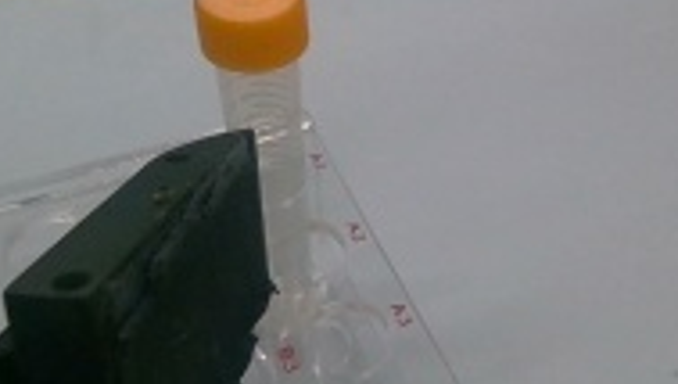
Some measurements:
**Question:** What is the depth value of the spot at pixel 292,123? (in centimeters)
**Answer:** It's 17.3 cm away.

**Question:** Looking at this photo, is the spot at pixel 482,77 farther from the camera than the spot at pixel 231,335?
**Answer:** Yes.

**Question:** how far away is the spot at pixel 231,335 from the spot at pixel 482,77
(in centimeters)
**Answer:** The distance is about 25.4 cm.

**Question:** What's the range from the camera to the spot at pixel 73,310? (in centimeters)
**Answer:** Maybe 6.8 cm.

